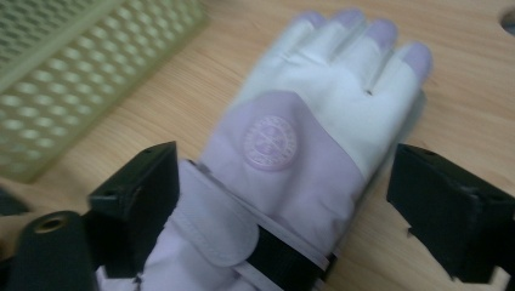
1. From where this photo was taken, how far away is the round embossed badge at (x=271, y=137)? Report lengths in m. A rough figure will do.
0.13 meters
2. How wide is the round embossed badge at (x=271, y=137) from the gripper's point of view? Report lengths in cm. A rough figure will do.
3 centimeters
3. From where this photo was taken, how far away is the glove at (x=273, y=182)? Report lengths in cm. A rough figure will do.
13 centimeters
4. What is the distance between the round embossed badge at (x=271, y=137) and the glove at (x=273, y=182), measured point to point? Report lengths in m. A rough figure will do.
0.02 meters
